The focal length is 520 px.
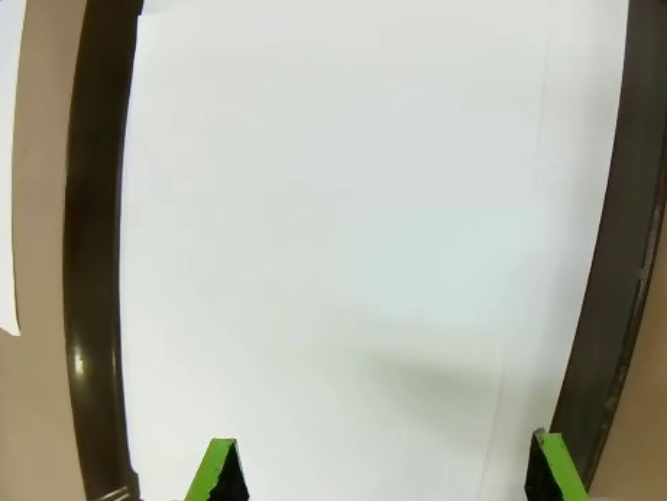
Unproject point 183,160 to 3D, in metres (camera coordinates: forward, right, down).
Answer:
(0.256, -0.076, -0.046)

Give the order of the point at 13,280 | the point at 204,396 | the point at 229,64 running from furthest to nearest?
the point at 13,280
the point at 204,396
the point at 229,64

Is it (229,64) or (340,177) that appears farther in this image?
(229,64)

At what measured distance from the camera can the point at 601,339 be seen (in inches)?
6.10

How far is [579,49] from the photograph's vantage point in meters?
0.159

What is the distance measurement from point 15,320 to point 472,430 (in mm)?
382

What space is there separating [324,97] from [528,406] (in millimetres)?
147

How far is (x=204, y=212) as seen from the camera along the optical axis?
251 mm

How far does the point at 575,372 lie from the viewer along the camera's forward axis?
0.169m

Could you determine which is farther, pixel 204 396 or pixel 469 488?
pixel 204 396

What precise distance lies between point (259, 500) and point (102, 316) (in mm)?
143

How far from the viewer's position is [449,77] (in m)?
0.185

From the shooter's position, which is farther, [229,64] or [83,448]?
[83,448]

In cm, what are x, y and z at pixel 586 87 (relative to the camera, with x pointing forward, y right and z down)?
(16.0, 8.6, -5.8)

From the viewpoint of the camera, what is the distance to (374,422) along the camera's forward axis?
0.215 meters

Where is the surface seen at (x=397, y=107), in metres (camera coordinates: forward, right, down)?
(0.196, 0.024, -0.055)

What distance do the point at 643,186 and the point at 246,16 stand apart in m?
0.186

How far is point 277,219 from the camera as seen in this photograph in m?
0.230

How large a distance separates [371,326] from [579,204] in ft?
0.313

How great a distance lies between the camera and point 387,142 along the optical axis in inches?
7.87

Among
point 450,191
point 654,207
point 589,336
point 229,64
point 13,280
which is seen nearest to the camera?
point 654,207

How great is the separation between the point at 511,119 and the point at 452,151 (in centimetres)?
2.5

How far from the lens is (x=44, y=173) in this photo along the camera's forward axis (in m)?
0.337
